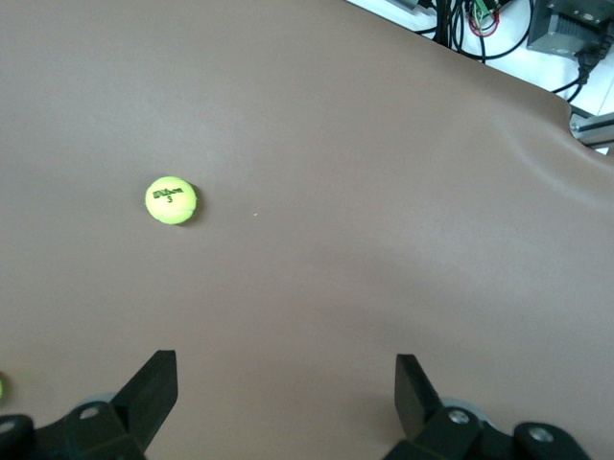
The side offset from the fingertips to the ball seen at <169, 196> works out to 185 mm to the left.
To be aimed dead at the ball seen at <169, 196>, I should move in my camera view up.
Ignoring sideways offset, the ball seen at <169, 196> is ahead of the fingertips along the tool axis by 359 mm.
